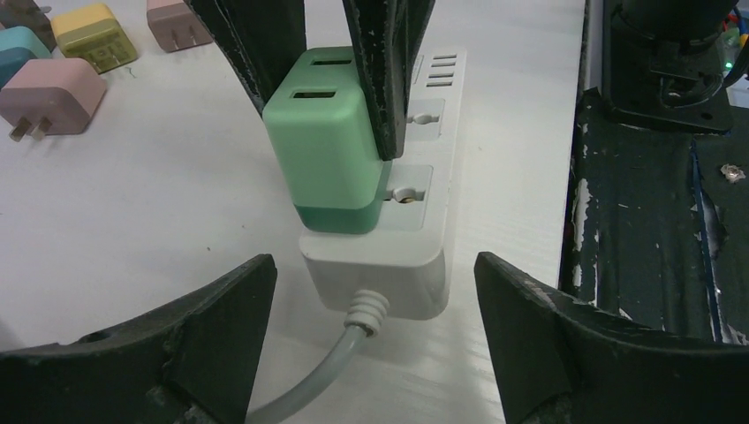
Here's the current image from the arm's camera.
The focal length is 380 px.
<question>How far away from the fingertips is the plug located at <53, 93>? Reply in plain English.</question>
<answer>The distance separating the plug located at <53, 93> from the fingertips is 8.9 inches.</answer>
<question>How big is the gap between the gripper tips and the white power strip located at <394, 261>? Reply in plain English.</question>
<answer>The white power strip located at <394, 261> sits 1.4 inches from the gripper's fingertips.</answer>
